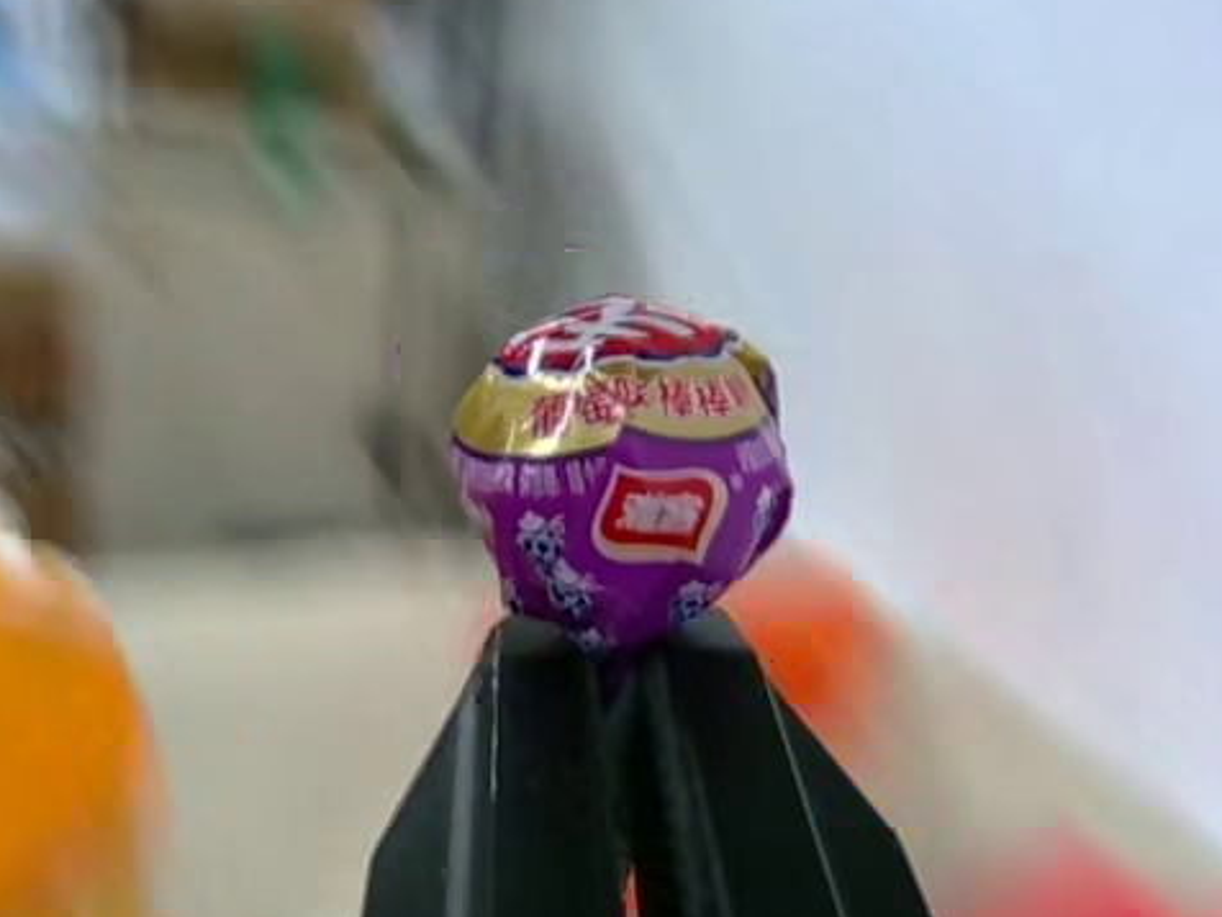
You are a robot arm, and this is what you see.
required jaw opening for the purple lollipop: 1.0 inches.
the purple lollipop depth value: 3.0 inches.
